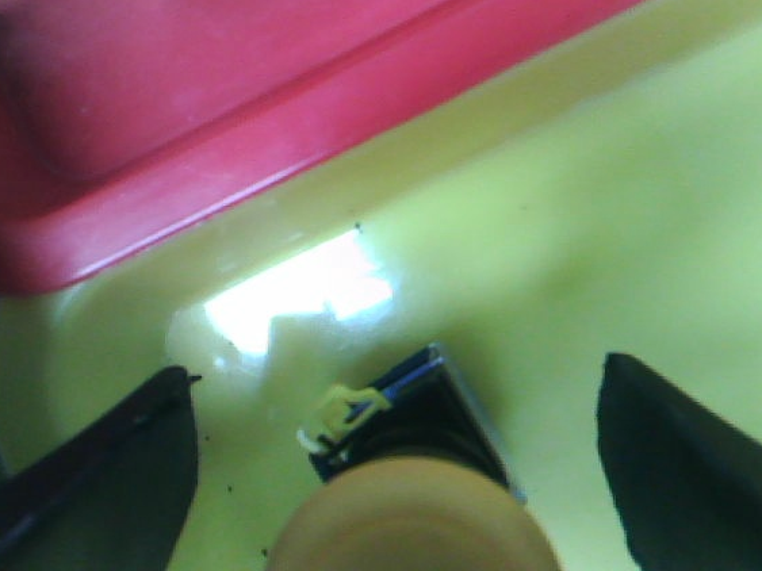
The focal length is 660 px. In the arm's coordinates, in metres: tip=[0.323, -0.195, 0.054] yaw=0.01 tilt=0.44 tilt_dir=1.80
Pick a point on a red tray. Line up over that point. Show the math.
Red tray: pixel (236, 72)
Spot straight below the gripper: (404, 412)
Gap right in the picture: about -0.039 m
Gap up in the picture: about 0.072 m
Picture right, in the arm's axes = (cos(yaw), sin(yaw)) = (cos(0.01), sin(0.01)) = (1.000, 0.010)
Picture up, in the arm's axes = (-sin(yaw), cos(yaw)) = (-0.010, 1.000)
Move = gap right * picture right + gap up * picture up = -0.039 * (1.000, 0.010) + 0.072 * (-0.010, 1.000) = (-0.040, 0.072) m
New position = tip + move = (0.323, -0.195) + (-0.040, 0.072) = (0.283, -0.123) m
Distance to move = sqrt((-0.040)^2 + 0.072^2) = 0.082 m
Lined up to begin with (within 0.02 m)? 0.082 >= 0.02, so no
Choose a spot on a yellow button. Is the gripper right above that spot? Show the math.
Yellow button: pixel (410, 510)
Spot straight below the gripper: (404, 412)
Gap right in the picture: about 0.005 m
Gap up in the picture: about -0.004 m
Picture right, in the arm's axes = (cos(yaw), sin(yaw)) = (cos(0.01), sin(0.01)) = (1.000, 0.010)
Picture up, in the arm's axes = (-sin(yaw), cos(yaw)) = (-0.010, 1.000)
Move = gap right * picture right + gap up * picture up = 0.005 * (1.000, 0.010) + (-0.004) * (-0.010, 1.000) = (0.005, -0.004) m
New position = tip + move = (0.323, -0.195) + (0.005, -0.004) = (0.328, -0.199) m
Distance to move = sqrt(0.005^2 + (-0.004)^2) = 0.006 m
Lined up (within 0.02 m)? 0.006 < 0.02, so yes
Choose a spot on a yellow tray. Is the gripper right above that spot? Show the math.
Yellow tray: pixel (613, 233)
Spot straight below the gripper: (404, 412)
Gap right in the picture: about 0.045 m
Gap up in the picture: about 0.033 m
Picture right, in the arm's axes = (cos(yaw), sin(yaw)) = (cos(0.01), sin(0.01)) = (1.000, 0.010)
Picture up, in the arm's axes = (-sin(yaw), cos(yaw)) = (-0.010, 1.000)
Move = gap right * picture right + gap up * picture up = 0.045 * (1.000, 0.010) + 0.033 * (-0.010, 1.000) = (0.045, 0.033) m
New position = tip + move = (0.323, -0.195) + (0.045, 0.033) = (0.368, -0.162) m
Distance to move = sqrt(0.045^2 + 0.033^2) = 0.056 m
Lined up (within 0.02 m)? 0.056 >= 0.02, so no
